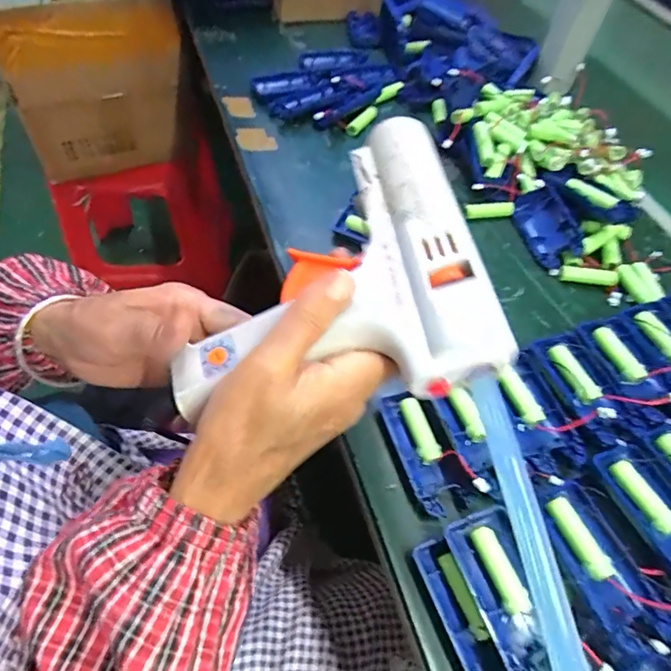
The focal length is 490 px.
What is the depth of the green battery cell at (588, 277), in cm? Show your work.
Endpoints: (558, 272), (619, 279)
True size ≈ 5.8 cm
Apparent size = √((619 - 558)² + (279 - 272)²) = 61 px
Depth = focal length × true size / apparent size = 490 × 5.8 / 61 = 46.6 cm
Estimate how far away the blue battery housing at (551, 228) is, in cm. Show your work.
Endpoints: (517, 198), (559, 268)
True size ≈ 8.2 cm
Apparent size = √((559 - 517)² + (268 - 198)²) = 82 px
Depth = focal length × true size / apparent size = 490 × 8.2 / 82 = 49.0 cm
